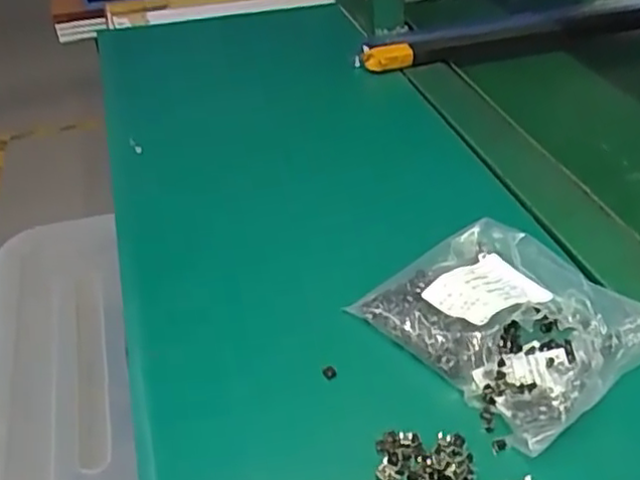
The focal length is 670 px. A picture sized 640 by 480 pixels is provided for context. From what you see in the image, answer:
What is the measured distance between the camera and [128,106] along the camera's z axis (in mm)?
999

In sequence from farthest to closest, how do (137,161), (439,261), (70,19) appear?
(137,161)
(70,19)
(439,261)

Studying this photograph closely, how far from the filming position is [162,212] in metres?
1.115

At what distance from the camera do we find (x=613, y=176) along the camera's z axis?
100.4cm

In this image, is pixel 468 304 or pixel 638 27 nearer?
pixel 468 304

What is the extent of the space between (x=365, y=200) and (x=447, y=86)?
0.245 metres

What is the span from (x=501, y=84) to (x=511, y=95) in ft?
0.114

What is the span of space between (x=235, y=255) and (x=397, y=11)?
552 millimetres

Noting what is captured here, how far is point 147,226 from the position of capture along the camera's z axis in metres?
1.128

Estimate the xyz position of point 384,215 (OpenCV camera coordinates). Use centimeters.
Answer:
(9.4, -3.5, 96.9)

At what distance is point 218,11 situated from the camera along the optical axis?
853 mm

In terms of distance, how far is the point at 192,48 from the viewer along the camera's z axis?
0.874m

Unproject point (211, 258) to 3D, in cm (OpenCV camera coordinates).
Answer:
(-19.1, 3.2, 117.7)

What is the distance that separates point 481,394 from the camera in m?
0.372

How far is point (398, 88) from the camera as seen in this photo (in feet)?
2.526

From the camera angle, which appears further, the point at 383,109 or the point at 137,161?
the point at 137,161

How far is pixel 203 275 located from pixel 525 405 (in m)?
0.903

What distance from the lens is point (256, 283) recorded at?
3.971ft

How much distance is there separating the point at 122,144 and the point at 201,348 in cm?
42.1

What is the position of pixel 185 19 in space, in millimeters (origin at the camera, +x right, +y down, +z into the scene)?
(-172, -282, 855)

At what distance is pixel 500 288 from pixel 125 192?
2.670 ft

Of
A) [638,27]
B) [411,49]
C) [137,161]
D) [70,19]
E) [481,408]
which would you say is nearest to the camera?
[481,408]

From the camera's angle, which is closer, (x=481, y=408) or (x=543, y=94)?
(x=481, y=408)
